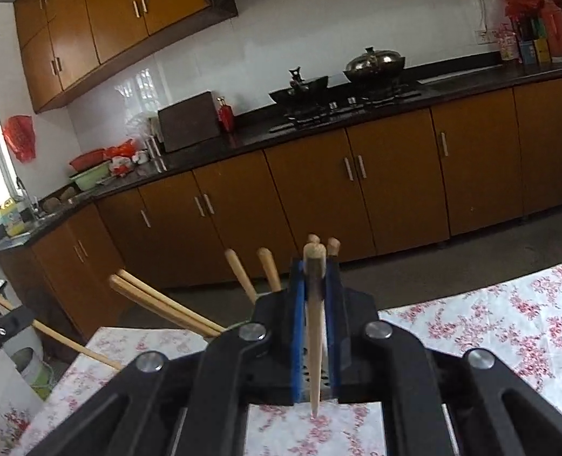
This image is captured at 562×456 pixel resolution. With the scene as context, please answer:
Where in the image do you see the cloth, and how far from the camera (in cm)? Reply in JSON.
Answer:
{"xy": [559, 320], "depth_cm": 31.3}

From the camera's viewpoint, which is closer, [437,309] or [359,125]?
[437,309]

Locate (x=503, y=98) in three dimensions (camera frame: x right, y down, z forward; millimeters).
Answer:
(949, -534, 1104)

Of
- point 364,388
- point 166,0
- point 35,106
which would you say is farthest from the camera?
point 35,106

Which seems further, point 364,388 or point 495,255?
point 495,255

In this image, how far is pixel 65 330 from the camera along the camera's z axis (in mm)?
1513

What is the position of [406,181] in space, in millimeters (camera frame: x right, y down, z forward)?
(550, -197, 1380)

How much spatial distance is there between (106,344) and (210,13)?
1.614m

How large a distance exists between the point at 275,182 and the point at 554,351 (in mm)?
1318

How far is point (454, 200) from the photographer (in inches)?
54.23

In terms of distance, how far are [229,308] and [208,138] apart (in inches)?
40.07

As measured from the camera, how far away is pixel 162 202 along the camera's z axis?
166.9 cm

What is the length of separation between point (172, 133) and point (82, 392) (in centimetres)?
180.0

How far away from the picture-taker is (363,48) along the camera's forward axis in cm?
161.1

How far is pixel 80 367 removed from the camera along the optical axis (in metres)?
0.547

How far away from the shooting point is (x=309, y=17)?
1.589 m

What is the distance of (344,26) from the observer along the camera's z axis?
5.170ft

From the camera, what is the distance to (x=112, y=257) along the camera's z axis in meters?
1.859
